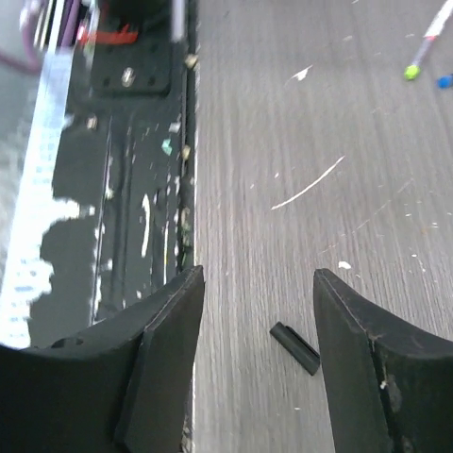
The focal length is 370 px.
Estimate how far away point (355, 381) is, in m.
0.081
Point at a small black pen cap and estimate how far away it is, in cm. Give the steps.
Location: (283, 334)
Endpoints: (275, 325), (318, 368)
Apparent size = √((318 − 275)² + (368 − 325)²) = 61 px
Actual size ≈ 4.1 cm
Depth = focal length × actual size / apparent size = 370 × 4.1 / 61 = 24.9 cm
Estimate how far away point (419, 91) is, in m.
0.352
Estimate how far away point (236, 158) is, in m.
0.318
